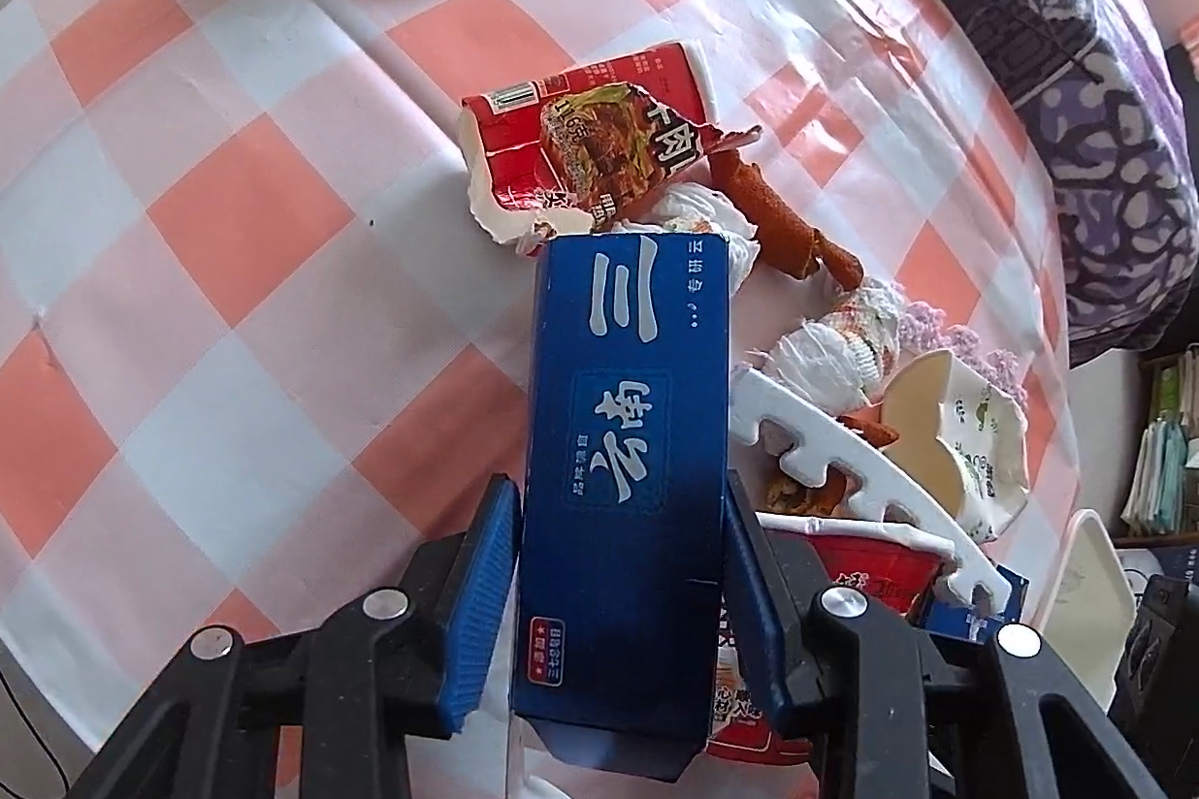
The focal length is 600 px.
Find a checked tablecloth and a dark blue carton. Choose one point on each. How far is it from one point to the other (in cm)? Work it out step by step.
Checked tablecloth: pixel (220, 207), depth ≈ 16.2 cm
Dark blue carton: pixel (627, 438), depth ≈ 11.0 cm
Gap in the image plane ≈ 14.6 cm
Depth gap = 16.2 - 11.0 = 5.2 cm
Distance = √(gap in the image plane² + depth gap²) = √(14.6² + 5.2²) = 15.5 cm
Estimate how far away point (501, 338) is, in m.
0.191
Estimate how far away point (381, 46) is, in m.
0.194
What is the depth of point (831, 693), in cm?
6.4
